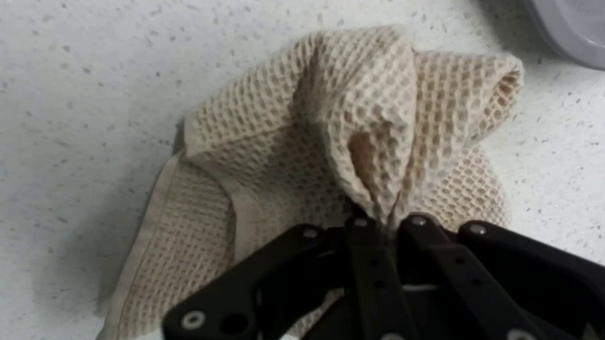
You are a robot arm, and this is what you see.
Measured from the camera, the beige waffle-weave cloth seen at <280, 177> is 163 millimetres away.
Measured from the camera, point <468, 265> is 93 millimetres away.
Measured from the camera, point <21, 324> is 222 millimetres away.
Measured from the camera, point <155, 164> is 184 millimetres away.
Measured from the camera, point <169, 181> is 179 millimetres away.
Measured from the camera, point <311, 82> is 146 millimetres away.
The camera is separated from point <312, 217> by 160 millimetres.
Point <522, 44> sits 173 millimetres from the camera.
